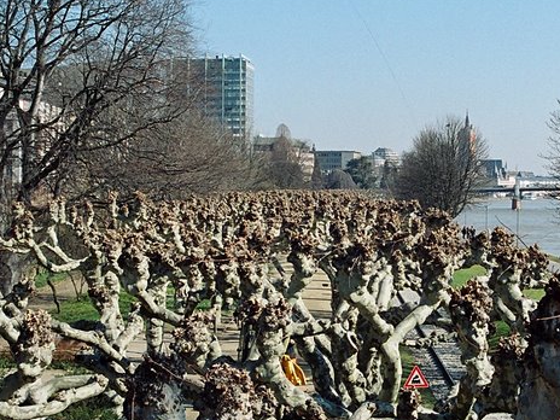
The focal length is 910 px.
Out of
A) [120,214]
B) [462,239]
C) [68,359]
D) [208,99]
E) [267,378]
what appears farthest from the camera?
[208,99]

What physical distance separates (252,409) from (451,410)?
2.43 m

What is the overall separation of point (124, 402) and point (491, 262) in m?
10.9

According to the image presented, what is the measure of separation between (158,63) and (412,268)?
43.9ft

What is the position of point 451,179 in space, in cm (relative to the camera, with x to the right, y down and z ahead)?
(1207, -215, 6329)

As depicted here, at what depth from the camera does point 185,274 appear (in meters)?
14.8

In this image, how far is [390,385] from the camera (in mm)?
12198

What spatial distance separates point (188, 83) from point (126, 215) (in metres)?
5.13

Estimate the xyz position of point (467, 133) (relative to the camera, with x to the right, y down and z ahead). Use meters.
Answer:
(16.08, -6.55, 77.24)

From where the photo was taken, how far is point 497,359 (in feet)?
24.4

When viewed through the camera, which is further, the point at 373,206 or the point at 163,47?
the point at 373,206

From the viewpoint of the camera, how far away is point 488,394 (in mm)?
7779

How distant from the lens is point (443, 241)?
1720 centimetres

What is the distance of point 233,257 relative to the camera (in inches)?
550

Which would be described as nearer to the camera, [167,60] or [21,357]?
[21,357]

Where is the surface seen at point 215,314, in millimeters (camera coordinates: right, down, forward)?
(-952, 1551, 13506)

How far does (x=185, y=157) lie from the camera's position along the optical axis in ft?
116

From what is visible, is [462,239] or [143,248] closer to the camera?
[143,248]

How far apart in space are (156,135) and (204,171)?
908cm

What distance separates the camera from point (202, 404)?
6623 mm

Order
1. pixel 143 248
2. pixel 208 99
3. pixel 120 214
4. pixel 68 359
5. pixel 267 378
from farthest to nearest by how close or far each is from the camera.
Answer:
1. pixel 208 99
2. pixel 120 214
3. pixel 68 359
4. pixel 143 248
5. pixel 267 378

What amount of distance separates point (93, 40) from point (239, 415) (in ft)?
71.2

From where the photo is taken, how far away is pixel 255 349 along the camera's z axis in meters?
10.1
